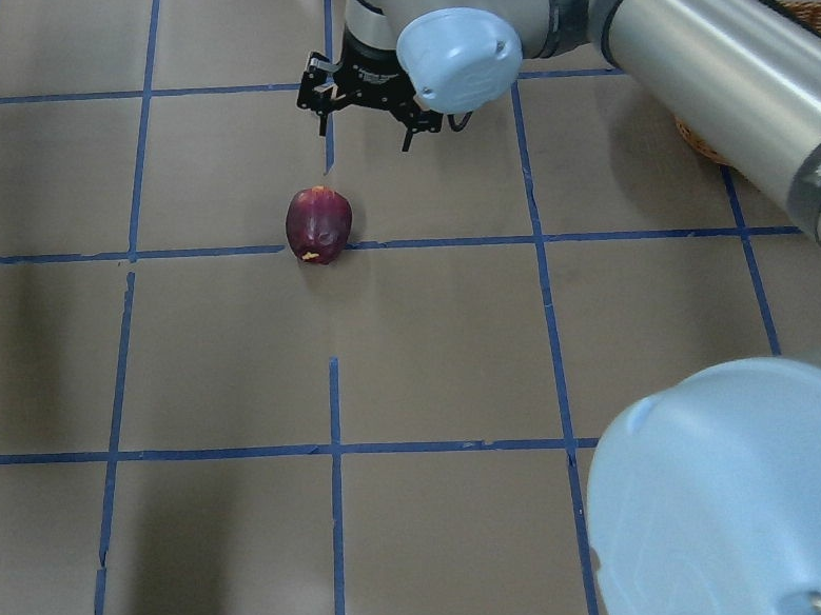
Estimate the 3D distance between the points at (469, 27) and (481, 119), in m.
0.479
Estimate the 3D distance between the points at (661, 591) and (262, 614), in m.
0.556
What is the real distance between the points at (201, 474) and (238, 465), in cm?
4.0
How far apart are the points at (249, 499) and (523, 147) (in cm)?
53.6
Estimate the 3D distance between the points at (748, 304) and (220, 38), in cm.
74.6
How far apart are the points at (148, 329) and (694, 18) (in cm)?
63.5
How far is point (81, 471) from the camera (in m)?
0.797
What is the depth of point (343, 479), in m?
0.771
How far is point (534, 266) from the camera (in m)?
0.861
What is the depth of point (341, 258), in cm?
86.2
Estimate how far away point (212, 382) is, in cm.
82.6
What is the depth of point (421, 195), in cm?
90.9
